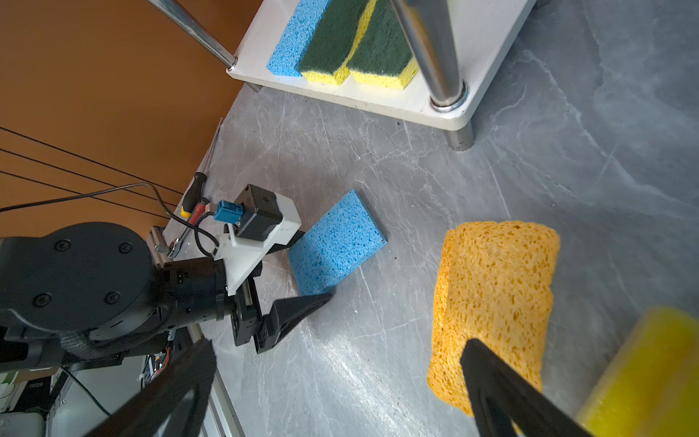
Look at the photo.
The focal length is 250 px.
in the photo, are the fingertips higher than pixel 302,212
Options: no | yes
no
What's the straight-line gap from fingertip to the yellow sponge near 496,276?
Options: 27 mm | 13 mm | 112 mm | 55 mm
112 mm
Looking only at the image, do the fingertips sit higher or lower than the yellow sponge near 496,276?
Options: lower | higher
lower
